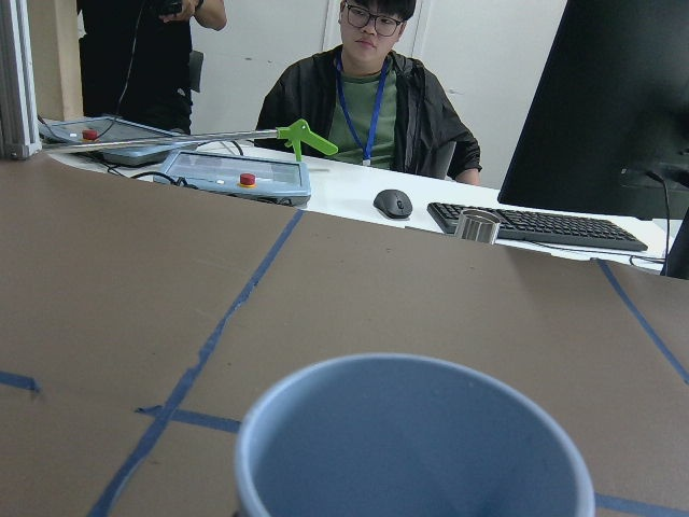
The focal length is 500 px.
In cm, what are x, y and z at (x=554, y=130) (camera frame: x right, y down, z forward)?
(28.3, -17.1, 67.3)

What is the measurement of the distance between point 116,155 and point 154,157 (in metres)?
0.082

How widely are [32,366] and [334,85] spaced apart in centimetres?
119.3

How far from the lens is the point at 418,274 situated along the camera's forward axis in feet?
1.790

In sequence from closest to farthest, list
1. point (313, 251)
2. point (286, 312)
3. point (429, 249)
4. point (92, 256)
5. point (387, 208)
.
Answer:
point (286, 312) < point (92, 256) < point (313, 251) < point (429, 249) < point (387, 208)

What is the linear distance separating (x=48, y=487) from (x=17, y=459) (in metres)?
0.028

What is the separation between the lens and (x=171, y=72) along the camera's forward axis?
164.5cm

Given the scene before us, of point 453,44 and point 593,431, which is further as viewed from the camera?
point 453,44

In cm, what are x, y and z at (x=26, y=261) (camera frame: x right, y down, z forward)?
(-28.7, 0.4, 44.7)

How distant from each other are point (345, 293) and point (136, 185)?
0.353 metres

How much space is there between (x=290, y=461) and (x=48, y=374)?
0.244 metres

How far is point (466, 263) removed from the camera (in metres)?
0.589

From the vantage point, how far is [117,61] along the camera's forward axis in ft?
5.244

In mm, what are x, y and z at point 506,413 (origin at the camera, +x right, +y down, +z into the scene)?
(51, 50, 159)

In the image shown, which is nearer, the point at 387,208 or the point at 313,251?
the point at 313,251

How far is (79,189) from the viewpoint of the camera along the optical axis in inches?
24.25

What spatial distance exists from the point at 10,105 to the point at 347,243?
465 mm

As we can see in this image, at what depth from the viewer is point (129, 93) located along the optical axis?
1600 millimetres

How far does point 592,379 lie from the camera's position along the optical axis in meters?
0.412

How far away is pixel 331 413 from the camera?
16.4cm

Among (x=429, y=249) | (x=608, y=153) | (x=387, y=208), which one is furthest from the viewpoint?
(x=387, y=208)

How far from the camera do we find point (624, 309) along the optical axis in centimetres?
54.2
